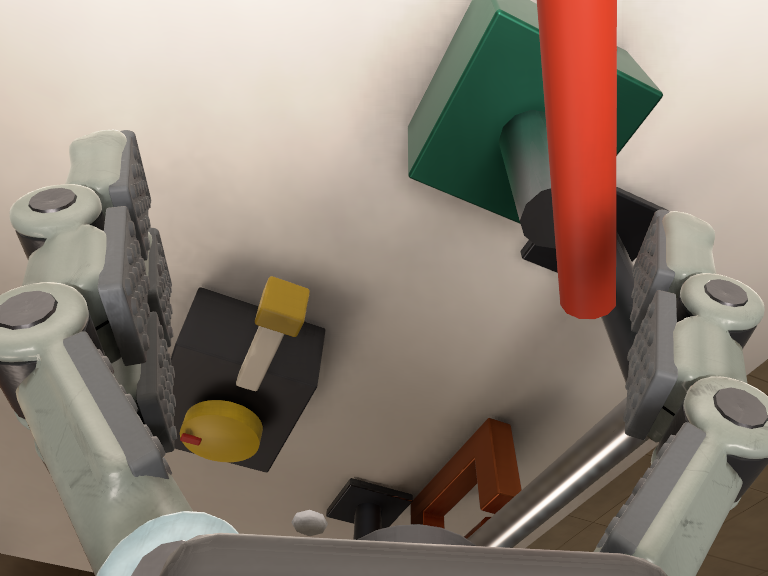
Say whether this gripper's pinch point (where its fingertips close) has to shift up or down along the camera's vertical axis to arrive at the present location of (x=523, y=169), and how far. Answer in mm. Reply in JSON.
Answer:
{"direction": "up", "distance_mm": 35}

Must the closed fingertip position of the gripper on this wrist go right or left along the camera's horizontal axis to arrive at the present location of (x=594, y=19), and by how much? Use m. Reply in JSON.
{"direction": "right", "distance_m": 0.043}

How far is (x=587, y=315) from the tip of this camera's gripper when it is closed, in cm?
8.0

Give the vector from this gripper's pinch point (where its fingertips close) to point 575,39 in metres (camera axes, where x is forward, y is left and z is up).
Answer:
(-0.009, -0.040, 0.042)

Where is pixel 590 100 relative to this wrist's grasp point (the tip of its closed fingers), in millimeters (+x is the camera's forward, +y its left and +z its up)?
(-1, -47, 31)

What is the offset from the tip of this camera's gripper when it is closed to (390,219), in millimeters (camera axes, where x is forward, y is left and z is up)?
(248, -1, 31)

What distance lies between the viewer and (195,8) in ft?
1.02

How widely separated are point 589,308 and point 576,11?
91 mm

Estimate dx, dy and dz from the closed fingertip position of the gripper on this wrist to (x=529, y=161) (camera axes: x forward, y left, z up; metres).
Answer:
(0.102, -0.057, 0.038)

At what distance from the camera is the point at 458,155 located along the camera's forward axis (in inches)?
11.65

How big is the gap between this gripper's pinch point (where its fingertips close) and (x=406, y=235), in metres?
0.26

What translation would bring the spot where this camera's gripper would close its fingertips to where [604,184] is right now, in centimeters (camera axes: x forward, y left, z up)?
(1.5, -5.6, 1.3)

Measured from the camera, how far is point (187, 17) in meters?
0.31

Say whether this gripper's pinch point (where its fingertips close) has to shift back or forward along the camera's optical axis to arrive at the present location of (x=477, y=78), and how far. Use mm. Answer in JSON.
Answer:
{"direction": "forward", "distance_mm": 126}

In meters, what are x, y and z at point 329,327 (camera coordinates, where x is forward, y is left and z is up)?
(0.458, 0.042, -0.031)

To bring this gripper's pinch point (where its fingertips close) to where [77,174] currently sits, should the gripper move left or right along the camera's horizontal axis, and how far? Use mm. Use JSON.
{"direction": "left", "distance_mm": 64}

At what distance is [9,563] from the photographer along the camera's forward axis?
7.816 feet

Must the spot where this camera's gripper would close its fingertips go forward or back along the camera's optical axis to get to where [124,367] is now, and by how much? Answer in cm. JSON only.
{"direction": "back", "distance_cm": 3.4}

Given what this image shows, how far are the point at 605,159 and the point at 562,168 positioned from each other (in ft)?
0.04
